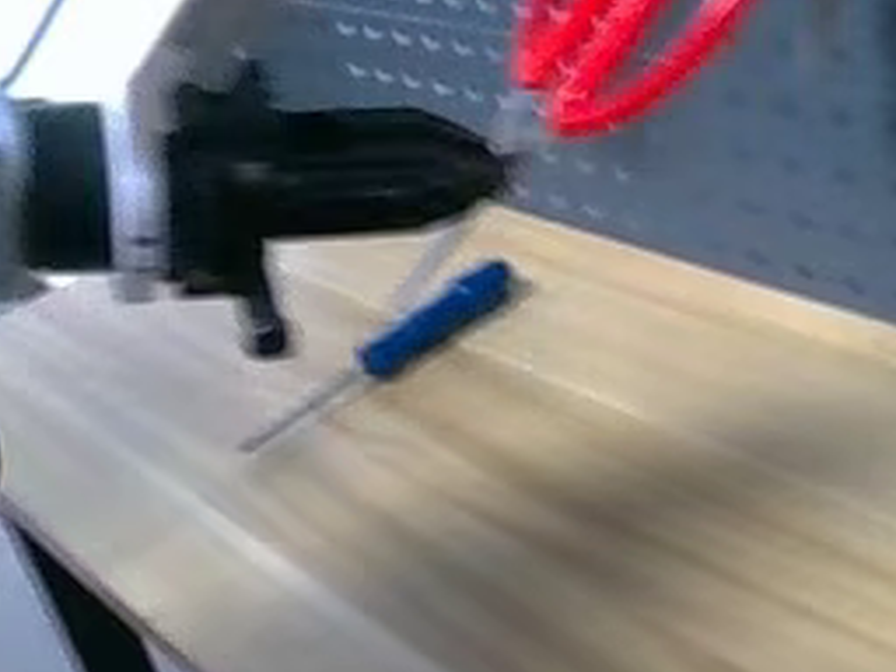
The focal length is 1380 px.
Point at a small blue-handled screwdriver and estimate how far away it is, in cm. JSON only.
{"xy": [477, 295], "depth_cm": 62.5}
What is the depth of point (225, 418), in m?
0.62
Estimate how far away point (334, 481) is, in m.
0.56
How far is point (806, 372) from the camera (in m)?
0.53
